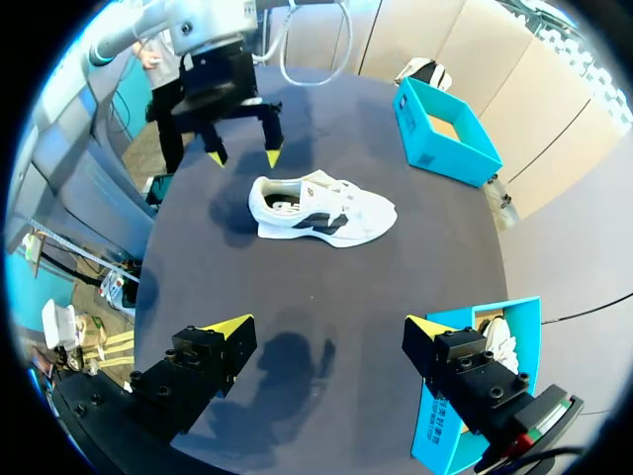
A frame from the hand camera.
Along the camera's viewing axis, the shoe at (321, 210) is 33.8 centimeters out.
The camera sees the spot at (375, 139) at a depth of 56.2 centimeters.
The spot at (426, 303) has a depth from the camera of 40.7 centimeters.
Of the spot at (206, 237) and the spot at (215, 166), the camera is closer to the spot at (206, 237).
